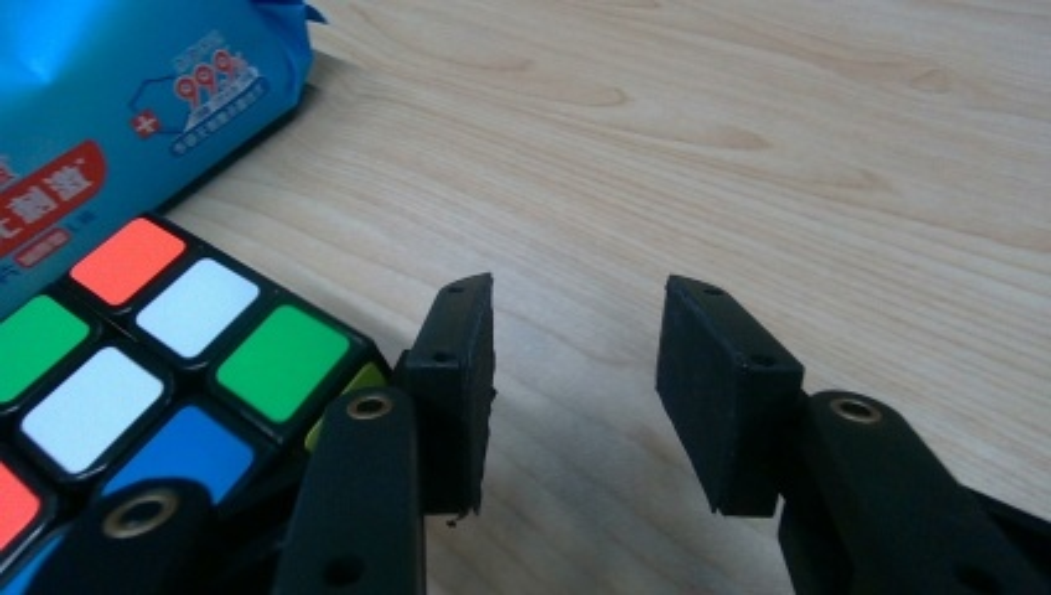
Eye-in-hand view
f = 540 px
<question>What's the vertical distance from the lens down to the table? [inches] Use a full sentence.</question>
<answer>The lens's height over the table is 4.8 in.</answer>
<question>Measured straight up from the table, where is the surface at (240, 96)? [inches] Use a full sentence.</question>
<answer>Relative to the table, the height of the surface at (240, 96) is 0.8 in.</answer>
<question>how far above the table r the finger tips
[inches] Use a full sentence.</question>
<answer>The fingertips are 1.0 in off the table.</answer>
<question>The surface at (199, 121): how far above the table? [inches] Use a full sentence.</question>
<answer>Measured up from the table, the surface at (199, 121) is at 0.8 in.</answer>
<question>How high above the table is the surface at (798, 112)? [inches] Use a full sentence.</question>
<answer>Relative to the table, the height of the surface at (798, 112) is 0.0 in.</answer>
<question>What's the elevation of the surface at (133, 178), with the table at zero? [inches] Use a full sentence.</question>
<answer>The surface at (133, 178) is 0.7 in above the table.</answer>
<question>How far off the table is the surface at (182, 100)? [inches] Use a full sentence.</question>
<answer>Measured up from the table, the surface at (182, 100) is at 1.1 in.</answer>
